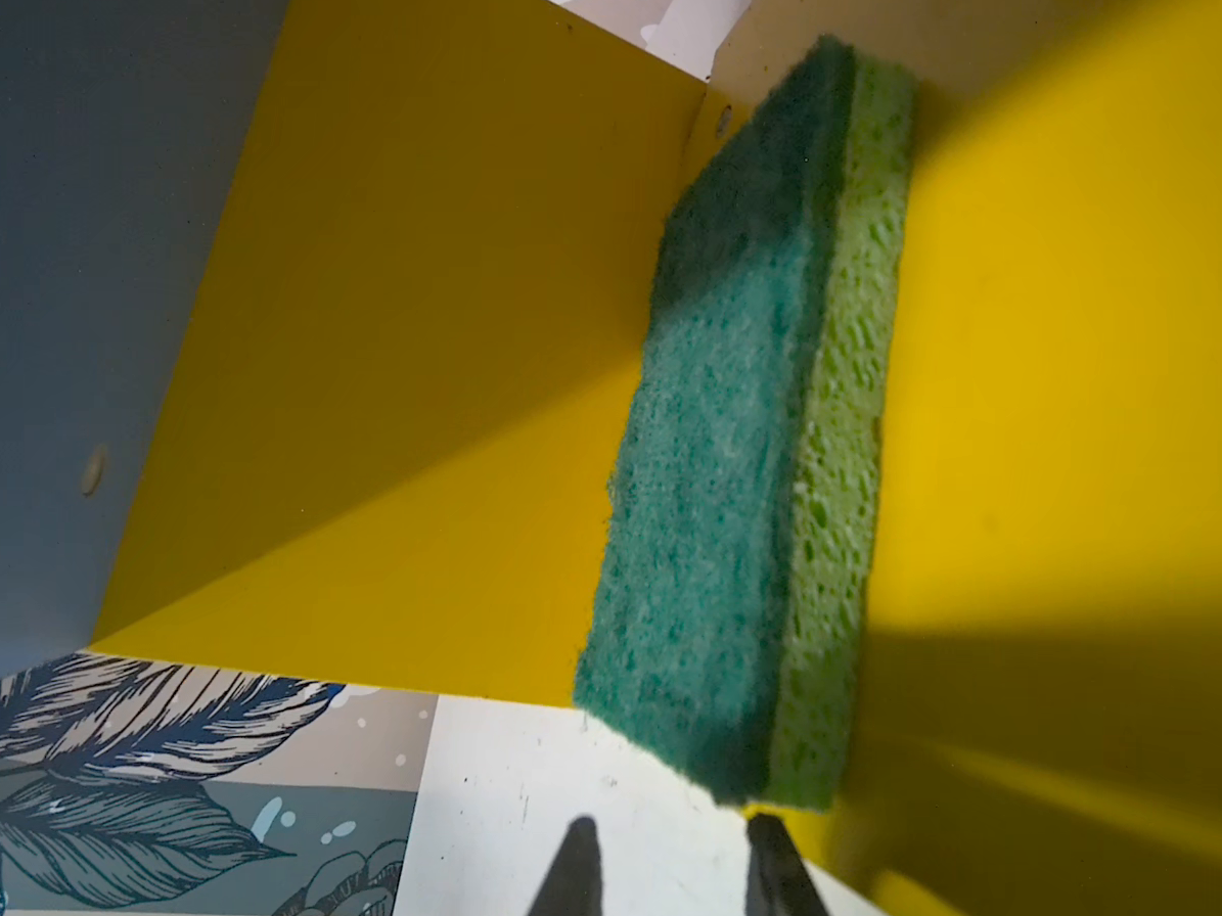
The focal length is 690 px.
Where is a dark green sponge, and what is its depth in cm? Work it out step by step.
Pixel: (741, 426)
Edges: (698, 785), (832, 38)
Size in pixels = sqrt((832 - 698)^2 + (785 - 38)^2) = 759 px
True size ≈ 11.3 cm
Depth = focal length * true size / size in pixels = 690 * 11.3 / 759 = 10.3 cm
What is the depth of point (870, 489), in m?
0.106
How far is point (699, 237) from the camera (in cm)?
14.9
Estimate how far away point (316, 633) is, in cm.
17.6
